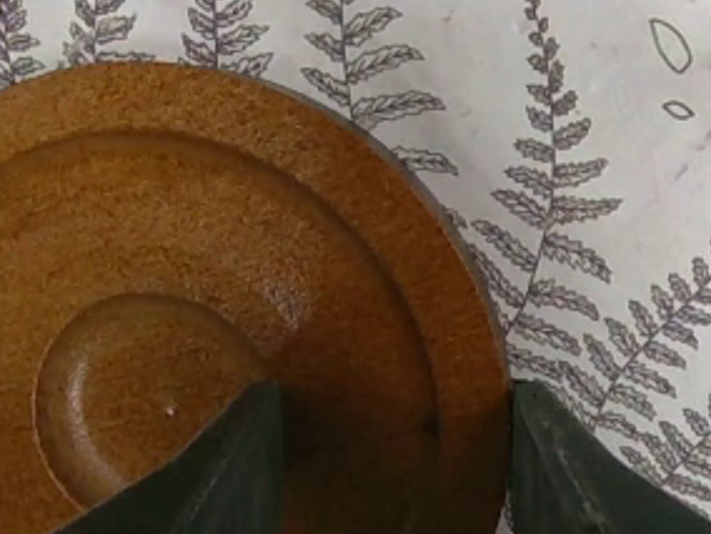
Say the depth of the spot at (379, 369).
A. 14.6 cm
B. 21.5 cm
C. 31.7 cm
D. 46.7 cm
A
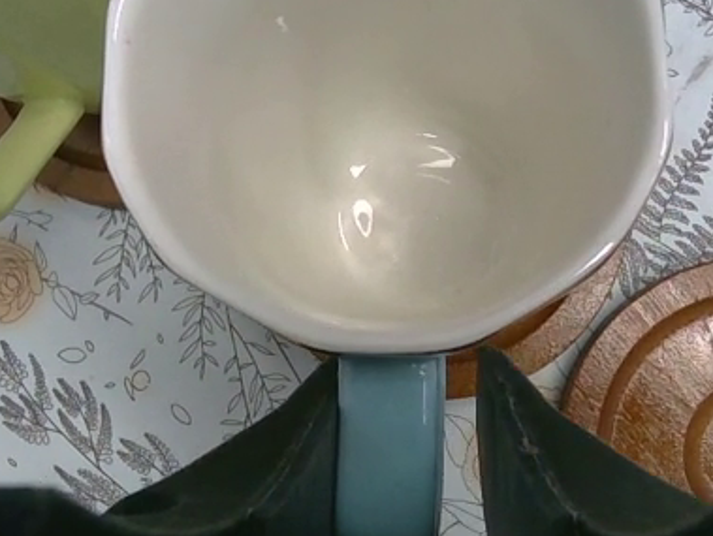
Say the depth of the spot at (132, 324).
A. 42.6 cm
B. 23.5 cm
B
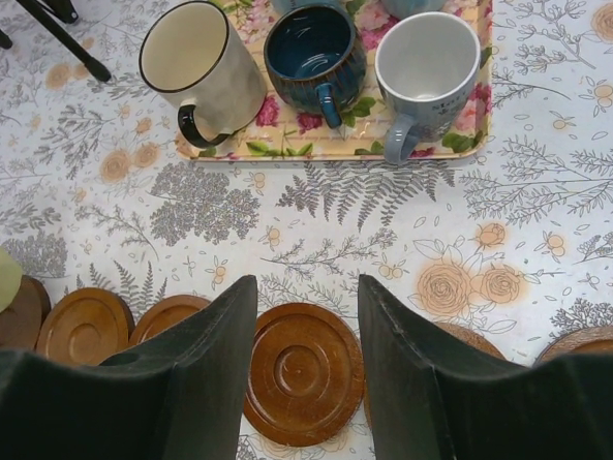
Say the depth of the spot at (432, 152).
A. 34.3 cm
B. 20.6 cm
A
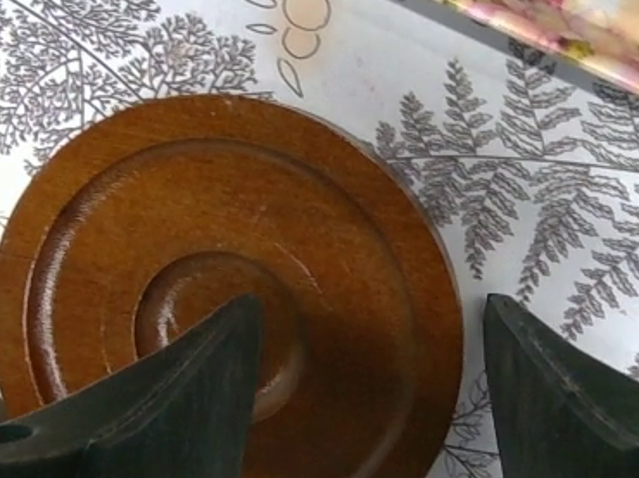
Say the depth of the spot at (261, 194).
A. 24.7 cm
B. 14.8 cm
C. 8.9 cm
B
